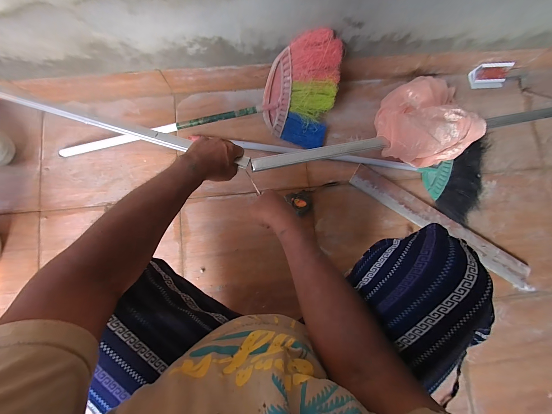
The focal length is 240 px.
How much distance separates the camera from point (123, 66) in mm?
623

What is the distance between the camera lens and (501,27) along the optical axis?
0.632 metres

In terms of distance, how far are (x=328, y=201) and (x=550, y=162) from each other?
0.786 m

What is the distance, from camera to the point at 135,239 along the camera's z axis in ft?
1.006

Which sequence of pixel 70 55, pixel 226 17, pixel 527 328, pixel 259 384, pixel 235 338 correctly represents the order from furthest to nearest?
pixel 527 328 > pixel 70 55 > pixel 226 17 > pixel 235 338 > pixel 259 384

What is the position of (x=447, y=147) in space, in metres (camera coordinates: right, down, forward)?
(0.462, -0.161, 0.636)

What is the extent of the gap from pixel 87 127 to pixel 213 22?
471 mm

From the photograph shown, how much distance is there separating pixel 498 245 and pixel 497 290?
143mm

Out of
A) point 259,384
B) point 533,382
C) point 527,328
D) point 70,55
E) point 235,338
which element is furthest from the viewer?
point 527,328

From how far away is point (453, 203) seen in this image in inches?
27.98

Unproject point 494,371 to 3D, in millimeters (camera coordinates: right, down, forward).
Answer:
(648, 487, 699)

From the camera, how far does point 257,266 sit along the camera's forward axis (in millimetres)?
695

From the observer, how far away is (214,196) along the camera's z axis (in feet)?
2.366

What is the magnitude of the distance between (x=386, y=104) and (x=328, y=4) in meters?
0.342

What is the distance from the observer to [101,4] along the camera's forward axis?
46.5cm

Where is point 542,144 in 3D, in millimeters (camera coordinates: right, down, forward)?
(934, -218, 826)

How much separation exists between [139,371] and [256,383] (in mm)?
193

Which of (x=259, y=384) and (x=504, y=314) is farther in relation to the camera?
(x=504, y=314)

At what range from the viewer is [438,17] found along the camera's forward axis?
583 mm

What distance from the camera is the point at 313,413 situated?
0.200 metres

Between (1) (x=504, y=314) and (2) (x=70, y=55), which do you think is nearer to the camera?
(2) (x=70, y=55)

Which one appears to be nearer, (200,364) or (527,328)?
(200,364)

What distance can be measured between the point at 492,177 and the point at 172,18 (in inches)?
40.26
